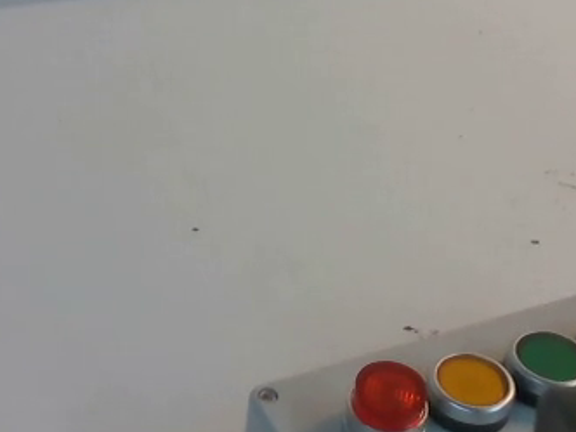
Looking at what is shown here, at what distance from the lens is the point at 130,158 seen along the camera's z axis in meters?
0.623

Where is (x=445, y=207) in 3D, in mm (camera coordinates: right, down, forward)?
(85, -5, 578)

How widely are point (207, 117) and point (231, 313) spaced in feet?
0.598

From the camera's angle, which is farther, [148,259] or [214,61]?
[214,61]

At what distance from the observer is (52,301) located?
52.3cm

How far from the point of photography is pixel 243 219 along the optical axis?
0.572 metres

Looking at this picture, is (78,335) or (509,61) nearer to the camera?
(78,335)

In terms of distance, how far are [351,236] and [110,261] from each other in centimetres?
12.8

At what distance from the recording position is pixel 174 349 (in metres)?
0.494

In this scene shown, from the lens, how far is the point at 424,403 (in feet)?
1.138

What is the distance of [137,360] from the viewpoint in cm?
48.9

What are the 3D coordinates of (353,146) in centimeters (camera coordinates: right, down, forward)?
(3.8, -4.1, 62.7)

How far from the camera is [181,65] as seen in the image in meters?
0.712

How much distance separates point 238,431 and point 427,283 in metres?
0.131

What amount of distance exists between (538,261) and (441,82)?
0.606ft

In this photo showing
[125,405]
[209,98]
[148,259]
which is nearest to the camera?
[125,405]

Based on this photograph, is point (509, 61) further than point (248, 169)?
Yes

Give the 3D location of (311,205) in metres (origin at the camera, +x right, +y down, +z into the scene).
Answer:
(0.013, -0.006, 0.581)

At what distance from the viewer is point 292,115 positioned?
65.7 centimetres

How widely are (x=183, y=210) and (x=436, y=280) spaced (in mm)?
146

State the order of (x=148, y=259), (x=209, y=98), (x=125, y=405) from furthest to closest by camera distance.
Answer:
(x=209, y=98), (x=148, y=259), (x=125, y=405)

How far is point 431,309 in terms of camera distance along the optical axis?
1.681 feet

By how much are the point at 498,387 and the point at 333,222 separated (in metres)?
0.223
